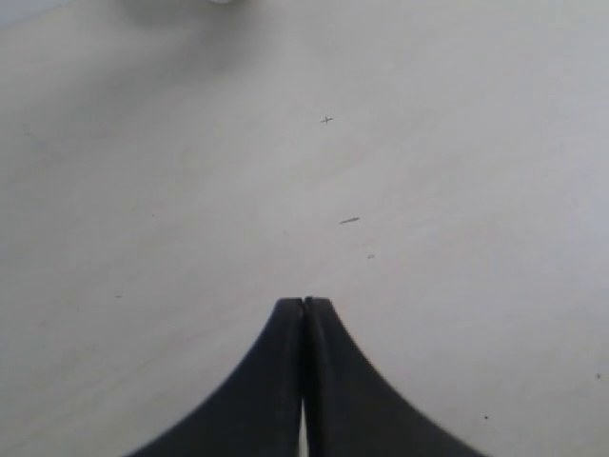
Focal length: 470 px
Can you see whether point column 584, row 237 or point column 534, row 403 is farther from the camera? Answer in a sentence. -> Ranking point column 584, row 237 and point column 534, row 403 by depth, the farther comes out as point column 584, row 237.
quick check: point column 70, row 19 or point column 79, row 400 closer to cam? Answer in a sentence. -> Between point column 79, row 400 and point column 70, row 19, the nearer to the camera turns out to be point column 79, row 400.
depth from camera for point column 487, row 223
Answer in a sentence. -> Point column 487, row 223 is at a depth of 305 millimeters.
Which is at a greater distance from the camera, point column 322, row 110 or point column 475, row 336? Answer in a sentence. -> Of point column 322, row 110 and point column 475, row 336, the more remote from the camera is point column 322, row 110.
